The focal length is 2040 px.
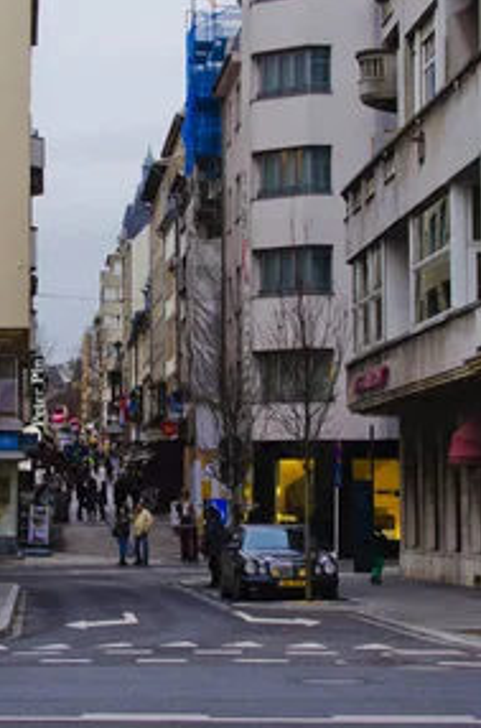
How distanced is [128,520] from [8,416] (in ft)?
16.7

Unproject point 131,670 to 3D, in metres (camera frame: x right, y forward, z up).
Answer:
(-1.04, 19.31, -2.90)

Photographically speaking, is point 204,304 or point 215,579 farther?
point 204,304

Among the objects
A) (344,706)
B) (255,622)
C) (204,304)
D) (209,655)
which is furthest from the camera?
(204,304)

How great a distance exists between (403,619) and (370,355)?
18.3 m

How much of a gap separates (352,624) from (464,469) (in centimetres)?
1340

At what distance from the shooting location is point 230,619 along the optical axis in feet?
98.1

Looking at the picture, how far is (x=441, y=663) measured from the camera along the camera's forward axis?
21.0 metres

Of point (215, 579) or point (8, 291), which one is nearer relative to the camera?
point (215, 579)

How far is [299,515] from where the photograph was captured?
63.4 m

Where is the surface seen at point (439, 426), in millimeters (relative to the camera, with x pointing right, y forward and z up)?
(4294, 44390, -1347)

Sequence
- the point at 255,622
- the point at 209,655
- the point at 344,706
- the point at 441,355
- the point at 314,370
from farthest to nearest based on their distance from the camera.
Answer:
the point at 314,370
the point at 441,355
the point at 255,622
the point at 209,655
the point at 344,706

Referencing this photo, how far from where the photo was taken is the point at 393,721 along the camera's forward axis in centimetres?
1468

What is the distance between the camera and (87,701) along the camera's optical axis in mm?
15984

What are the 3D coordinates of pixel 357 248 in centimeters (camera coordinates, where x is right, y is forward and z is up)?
(283, 4945, 281)

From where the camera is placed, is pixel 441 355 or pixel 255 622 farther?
pixel 441 355

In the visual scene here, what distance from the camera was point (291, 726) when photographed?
14340mm

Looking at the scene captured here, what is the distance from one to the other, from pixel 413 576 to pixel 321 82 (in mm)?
22321

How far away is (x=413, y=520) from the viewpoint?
48.5 metres

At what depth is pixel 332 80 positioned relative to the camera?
64711 mm

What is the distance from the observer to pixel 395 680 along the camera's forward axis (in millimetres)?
18120

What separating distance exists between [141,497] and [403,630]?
125 ft

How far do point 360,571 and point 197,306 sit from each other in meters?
27.1
